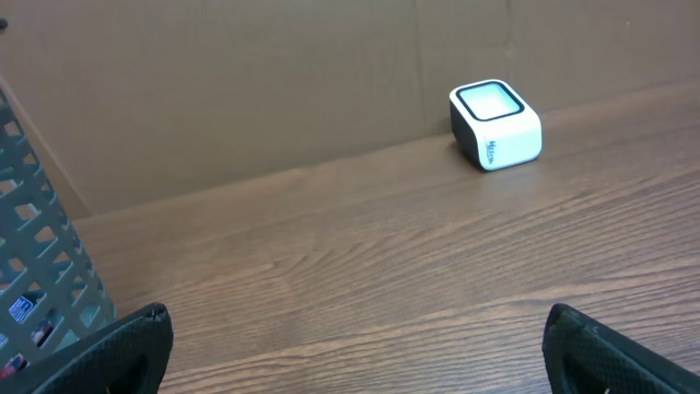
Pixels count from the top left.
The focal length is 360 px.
Find the depth of the grey plastic basket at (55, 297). Give it in cm. Use a full sentence. The camera is separated from the grey plastic basket by 24.3 cm.
